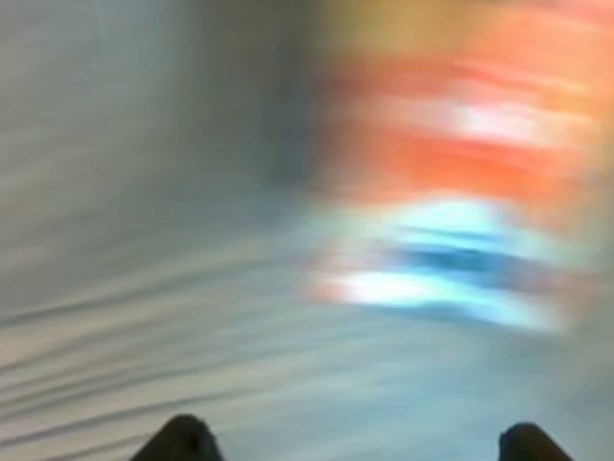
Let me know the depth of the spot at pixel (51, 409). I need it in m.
about 0.200 meters
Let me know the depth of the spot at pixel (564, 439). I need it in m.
about 0.202 meters
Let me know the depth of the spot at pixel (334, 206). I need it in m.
about 0.168 meters
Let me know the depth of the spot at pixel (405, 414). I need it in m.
about 0.199 meters
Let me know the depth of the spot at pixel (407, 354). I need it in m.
about 0.189 meters
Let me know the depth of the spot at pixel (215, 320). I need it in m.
about 0.185 meters
